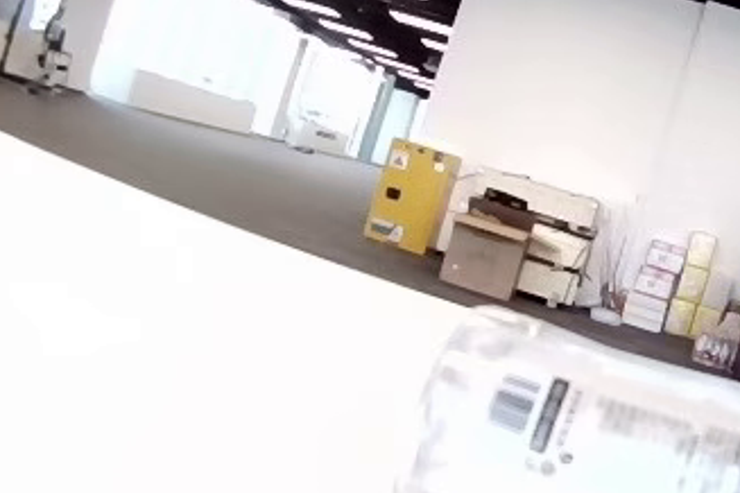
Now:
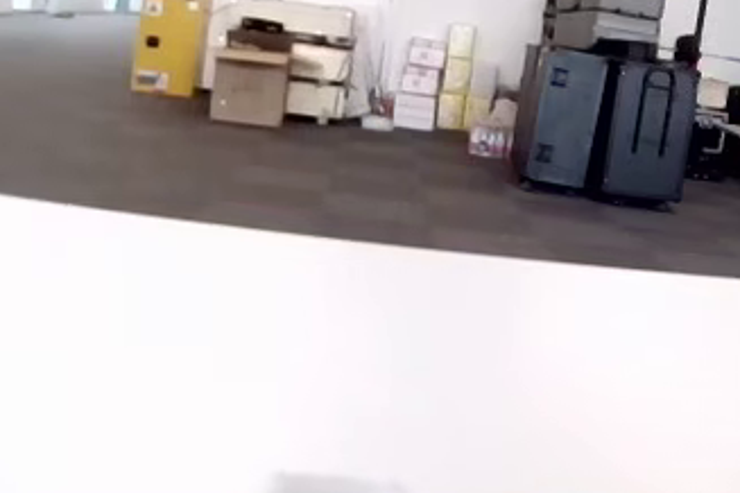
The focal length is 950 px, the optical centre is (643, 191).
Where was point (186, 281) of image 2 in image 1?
[417, 326]
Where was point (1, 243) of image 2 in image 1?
[255, 264]
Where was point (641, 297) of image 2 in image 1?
out of view
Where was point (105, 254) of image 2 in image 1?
[348, 294]
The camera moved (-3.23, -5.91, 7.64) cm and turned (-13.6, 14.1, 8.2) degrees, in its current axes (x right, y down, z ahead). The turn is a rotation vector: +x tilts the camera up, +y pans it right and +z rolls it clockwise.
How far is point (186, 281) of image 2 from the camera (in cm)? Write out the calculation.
In image 1: (417, 326)
Lens distortion: too large to triangulate
Depth by eye ≈ 40.4 cm
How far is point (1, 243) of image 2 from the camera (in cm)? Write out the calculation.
In image 1: (255, 264)
Lens distortion: too large to triangulate
Depth by eye ≈ 39.0 cm
